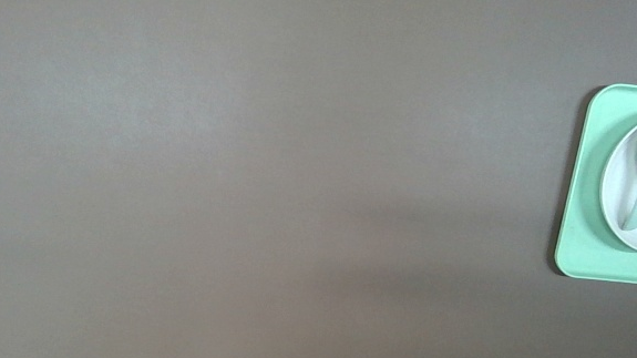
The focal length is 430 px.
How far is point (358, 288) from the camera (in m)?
0.618
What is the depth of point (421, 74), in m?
0.565
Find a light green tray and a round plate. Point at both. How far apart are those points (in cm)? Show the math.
Light green tray: pixel (588, 252), depth ≈ 60.9 cm
Round plate: pixel (618, 188), depth ≈ 58.5 cm
Gap in the image plane ≈ 9.1 cm
Depth gap = 60.9 - 58.5 = 2.4 cm
Distance = √(gap in the image plane² + depth gap²) = √(9.1² + 2.4²) = 9.4 cm
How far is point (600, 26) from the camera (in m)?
0.556
